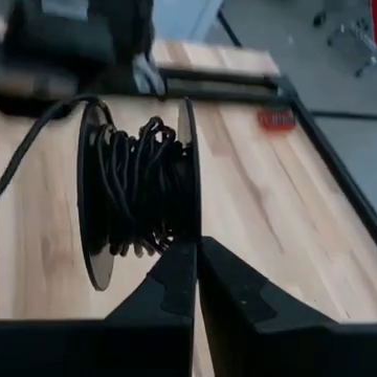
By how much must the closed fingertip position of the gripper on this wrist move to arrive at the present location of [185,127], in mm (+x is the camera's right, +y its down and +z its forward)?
(-4, -42, 17)

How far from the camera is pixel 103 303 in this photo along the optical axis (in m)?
0.35

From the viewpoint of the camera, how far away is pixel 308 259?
19.17 inches

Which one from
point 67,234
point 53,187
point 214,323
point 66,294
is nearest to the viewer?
point 214,323

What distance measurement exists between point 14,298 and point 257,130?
1.547 ft

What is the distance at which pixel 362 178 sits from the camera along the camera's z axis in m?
2.05

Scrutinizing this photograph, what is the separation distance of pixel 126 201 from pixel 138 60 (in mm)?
458

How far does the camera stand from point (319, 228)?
530mm

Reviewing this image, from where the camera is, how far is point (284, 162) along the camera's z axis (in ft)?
1.95

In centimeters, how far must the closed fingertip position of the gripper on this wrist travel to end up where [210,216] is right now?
36.1

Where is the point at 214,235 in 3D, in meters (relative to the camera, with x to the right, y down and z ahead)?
(0.034, 0.062, 0.454)

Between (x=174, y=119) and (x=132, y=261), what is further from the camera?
(x=174, y=119)

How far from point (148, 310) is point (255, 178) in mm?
499

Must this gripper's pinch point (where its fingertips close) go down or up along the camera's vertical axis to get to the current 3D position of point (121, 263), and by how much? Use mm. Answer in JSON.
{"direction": "down", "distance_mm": 67}

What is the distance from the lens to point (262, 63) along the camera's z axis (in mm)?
771

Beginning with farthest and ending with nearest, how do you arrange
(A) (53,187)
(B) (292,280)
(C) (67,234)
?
(B) (292,280), (A) (53,187), (C) (67,234)

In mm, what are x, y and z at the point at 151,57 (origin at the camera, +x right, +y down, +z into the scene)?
(-61, -211, 547)

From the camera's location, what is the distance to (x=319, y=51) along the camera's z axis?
2896 millimetres

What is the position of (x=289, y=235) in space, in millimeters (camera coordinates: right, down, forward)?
(145, 67, 501)

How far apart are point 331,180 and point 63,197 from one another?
0.45 m

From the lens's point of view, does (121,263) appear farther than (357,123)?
No

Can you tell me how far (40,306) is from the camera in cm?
32.8

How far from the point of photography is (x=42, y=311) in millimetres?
325

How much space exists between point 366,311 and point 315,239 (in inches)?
4.47

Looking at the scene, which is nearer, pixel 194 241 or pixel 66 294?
pixel 194 241

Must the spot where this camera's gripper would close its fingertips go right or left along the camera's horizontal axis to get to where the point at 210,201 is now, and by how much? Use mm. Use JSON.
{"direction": "right", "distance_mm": 28}

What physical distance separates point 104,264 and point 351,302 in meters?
0.45
